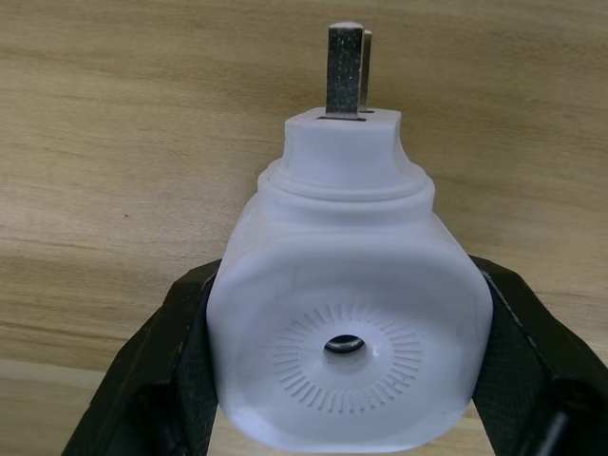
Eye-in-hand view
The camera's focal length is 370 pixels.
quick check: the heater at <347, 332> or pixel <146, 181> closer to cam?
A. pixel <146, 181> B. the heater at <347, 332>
B
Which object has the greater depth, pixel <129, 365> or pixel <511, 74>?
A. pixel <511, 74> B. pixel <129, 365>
A
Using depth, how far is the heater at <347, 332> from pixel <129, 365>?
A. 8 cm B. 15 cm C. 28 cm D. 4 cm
D
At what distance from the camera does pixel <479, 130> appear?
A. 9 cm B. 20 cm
A
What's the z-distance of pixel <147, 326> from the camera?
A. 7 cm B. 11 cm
A
